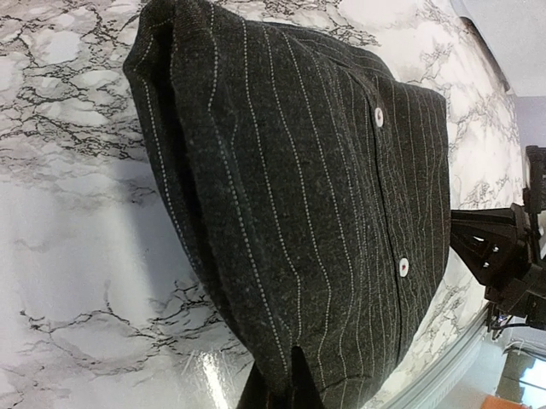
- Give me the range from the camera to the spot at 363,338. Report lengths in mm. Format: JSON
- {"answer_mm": 155}
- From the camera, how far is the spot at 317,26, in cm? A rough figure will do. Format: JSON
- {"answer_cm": 19}
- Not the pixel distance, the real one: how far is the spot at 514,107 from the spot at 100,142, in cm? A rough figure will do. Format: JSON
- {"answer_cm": 79}
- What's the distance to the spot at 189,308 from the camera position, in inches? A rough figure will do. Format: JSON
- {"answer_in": 6}
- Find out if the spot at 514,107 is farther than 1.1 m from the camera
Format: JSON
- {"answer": false}
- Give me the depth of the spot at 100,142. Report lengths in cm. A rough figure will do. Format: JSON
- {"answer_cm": 13}
